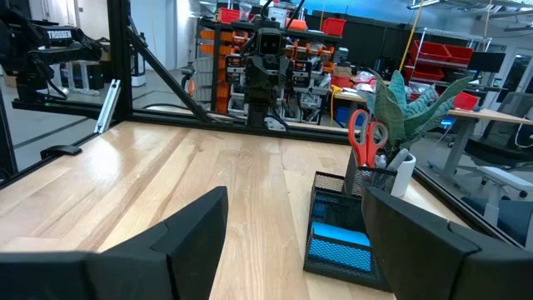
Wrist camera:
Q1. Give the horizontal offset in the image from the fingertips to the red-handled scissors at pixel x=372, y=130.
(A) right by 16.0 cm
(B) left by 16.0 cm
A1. (A)

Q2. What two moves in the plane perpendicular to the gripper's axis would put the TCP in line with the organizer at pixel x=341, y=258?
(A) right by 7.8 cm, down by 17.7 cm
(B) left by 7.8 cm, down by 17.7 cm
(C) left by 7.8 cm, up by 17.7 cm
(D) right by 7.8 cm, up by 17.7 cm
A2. (A)

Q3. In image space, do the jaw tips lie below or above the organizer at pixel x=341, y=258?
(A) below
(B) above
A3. (B)

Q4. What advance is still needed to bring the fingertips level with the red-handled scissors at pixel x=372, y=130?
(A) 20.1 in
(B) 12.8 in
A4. (B)

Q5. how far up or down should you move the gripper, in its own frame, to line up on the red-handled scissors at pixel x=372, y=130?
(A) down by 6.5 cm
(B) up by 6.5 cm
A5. (A)

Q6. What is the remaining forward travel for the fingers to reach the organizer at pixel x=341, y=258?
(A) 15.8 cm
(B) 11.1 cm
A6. (A)

